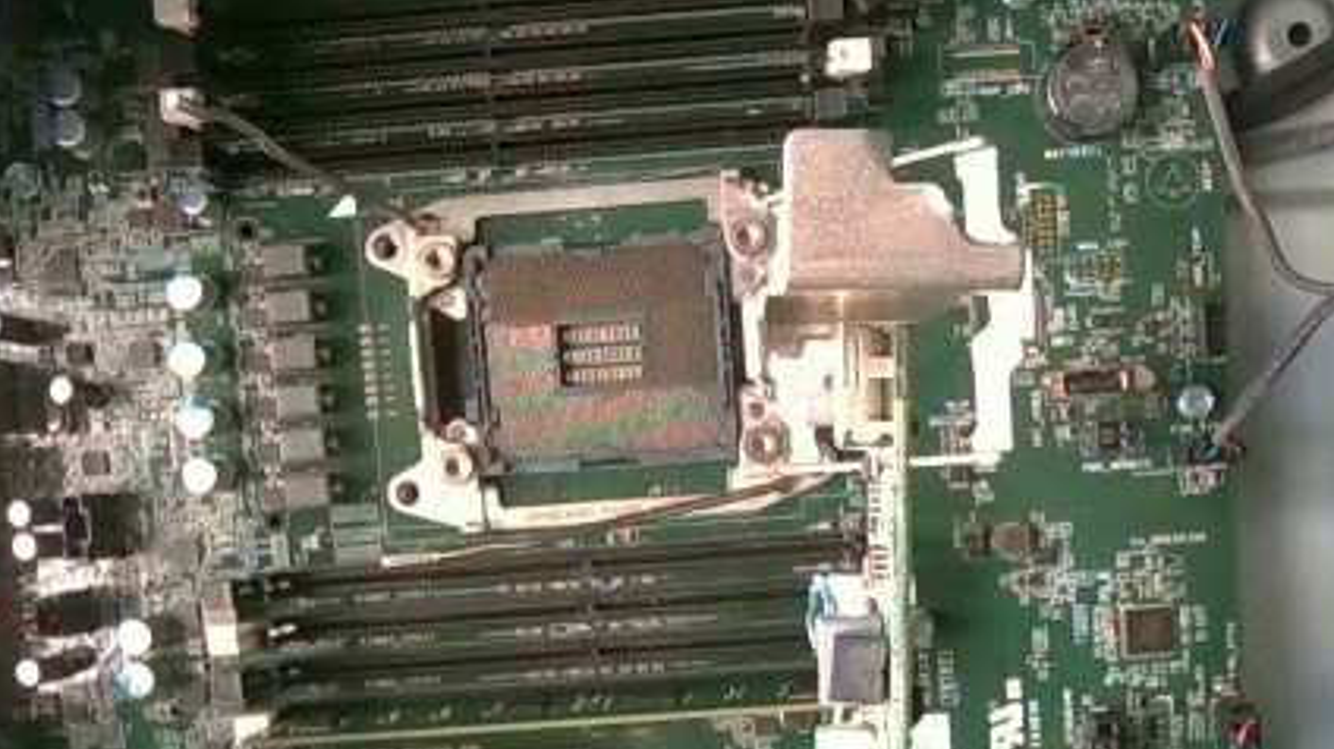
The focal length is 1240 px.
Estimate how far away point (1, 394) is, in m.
0.278
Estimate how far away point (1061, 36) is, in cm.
27.8
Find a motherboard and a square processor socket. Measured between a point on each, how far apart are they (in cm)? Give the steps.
Motherboard: at (583, 423), depth ≈ 28.2 cm
Square processor socket: at (602, 344), depth ≈ 28.1 cm
Difference in the image plane ≈ 1.8 cm
Depth difference = 28.2 − 28.1 = 0.1 cm
Total distance = √(difference in the image plane² + depth difference²) = √(1.8² + 0.1²) = 1.8 cm
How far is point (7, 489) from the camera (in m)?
0.285
